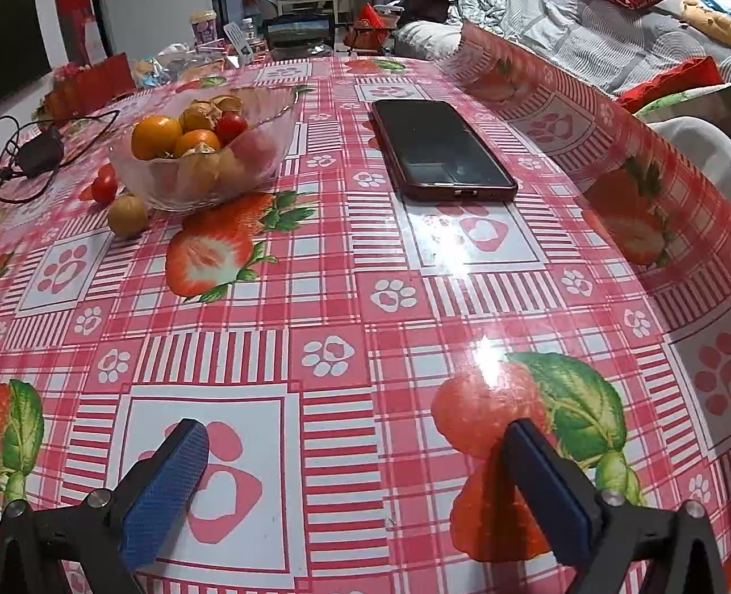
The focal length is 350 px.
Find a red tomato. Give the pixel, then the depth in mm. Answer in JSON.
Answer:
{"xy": [230, 126], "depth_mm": 192}

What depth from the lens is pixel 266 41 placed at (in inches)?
27.36

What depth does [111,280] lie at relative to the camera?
153mm

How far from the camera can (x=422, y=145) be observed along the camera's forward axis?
221mm

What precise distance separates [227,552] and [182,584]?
0.021 m

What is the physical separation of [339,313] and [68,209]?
10.16 inches

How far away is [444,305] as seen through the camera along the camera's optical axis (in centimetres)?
14.5

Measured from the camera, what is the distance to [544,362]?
0.415 ft

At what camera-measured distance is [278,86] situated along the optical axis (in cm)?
35.2

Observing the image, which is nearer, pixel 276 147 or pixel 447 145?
pixel 276 147

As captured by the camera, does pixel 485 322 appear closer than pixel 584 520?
No

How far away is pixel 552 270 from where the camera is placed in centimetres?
16.0

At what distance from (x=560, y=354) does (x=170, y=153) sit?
0.244 meters

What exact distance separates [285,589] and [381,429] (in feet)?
0.204

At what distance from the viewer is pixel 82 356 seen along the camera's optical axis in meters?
0.122

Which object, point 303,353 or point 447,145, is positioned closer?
point 303,353

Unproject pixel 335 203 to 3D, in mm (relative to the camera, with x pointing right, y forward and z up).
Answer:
(-16, 188, 52)

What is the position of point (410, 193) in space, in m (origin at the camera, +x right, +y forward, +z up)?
(0.025, 0.191, 0.058)

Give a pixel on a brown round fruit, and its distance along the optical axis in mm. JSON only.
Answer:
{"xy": [129, 215], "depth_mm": 163}
